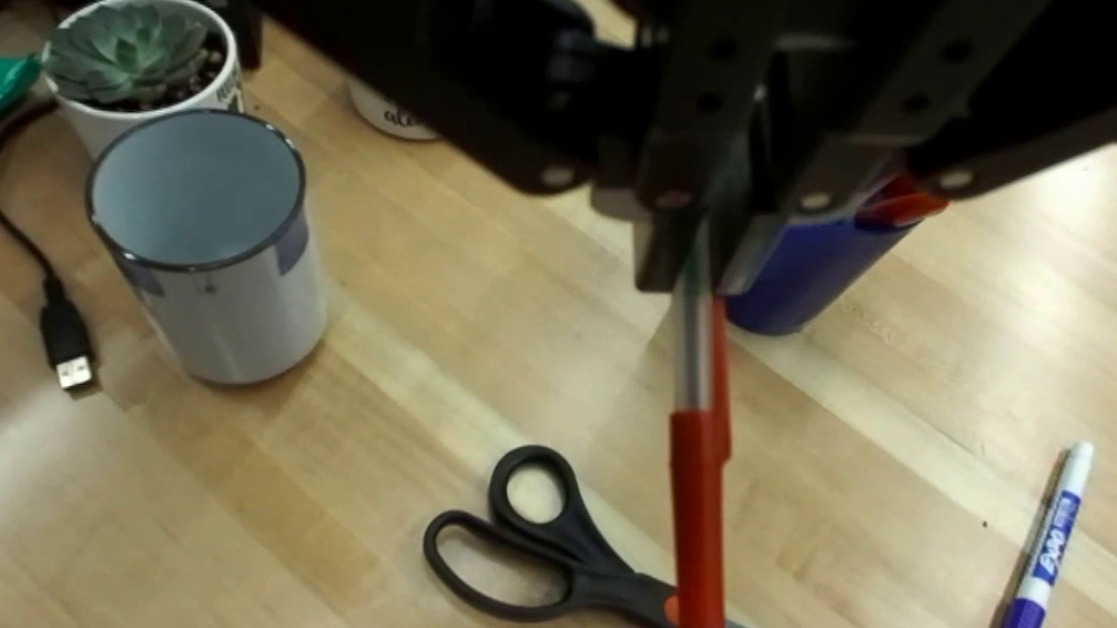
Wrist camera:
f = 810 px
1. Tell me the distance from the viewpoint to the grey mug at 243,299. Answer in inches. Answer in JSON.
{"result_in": 12.4}
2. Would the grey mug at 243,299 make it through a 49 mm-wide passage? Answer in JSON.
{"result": false}
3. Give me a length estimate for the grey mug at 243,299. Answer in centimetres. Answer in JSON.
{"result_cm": 11.7}
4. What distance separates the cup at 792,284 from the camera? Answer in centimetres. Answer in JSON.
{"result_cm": 37.8}
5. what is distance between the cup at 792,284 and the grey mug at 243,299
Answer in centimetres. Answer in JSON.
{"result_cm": 24.2}
